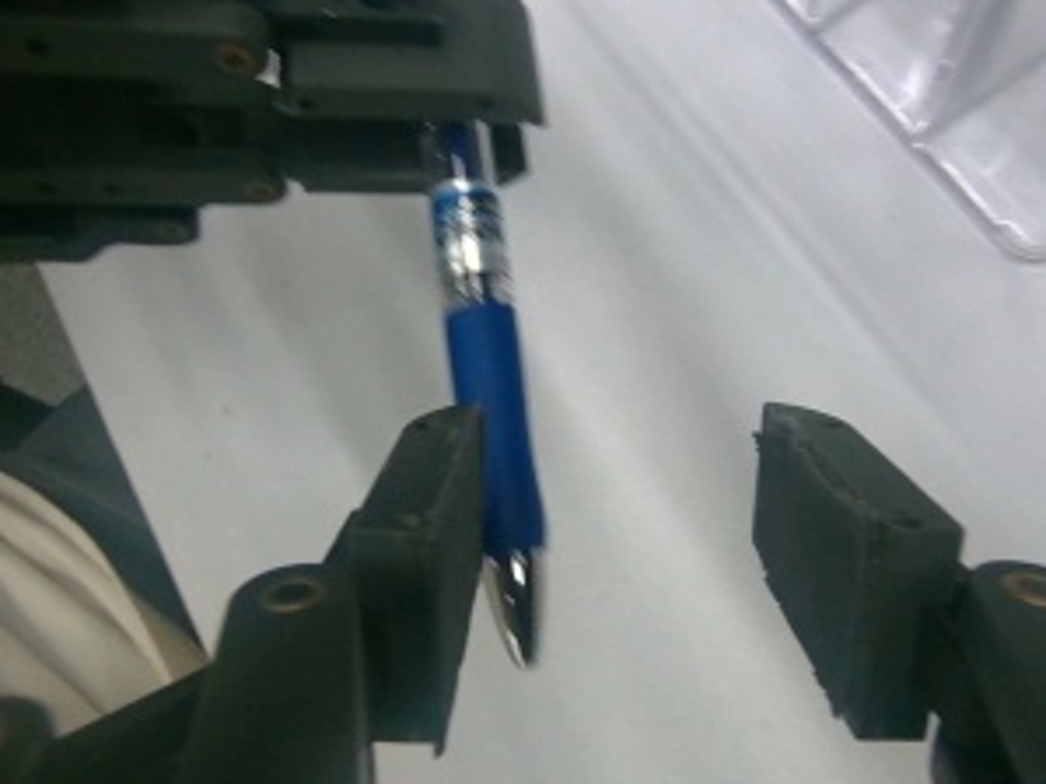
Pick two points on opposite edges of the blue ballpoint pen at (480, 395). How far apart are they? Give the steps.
True size ≈ 1.0 cm
Edge pixels: (454, 399), (524, 390)
Size in the image = √((524 − 454)² + (399 − 390)²) = 71 px
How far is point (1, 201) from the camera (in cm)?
12.8
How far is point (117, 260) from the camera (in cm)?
24.6
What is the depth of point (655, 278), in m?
0.201
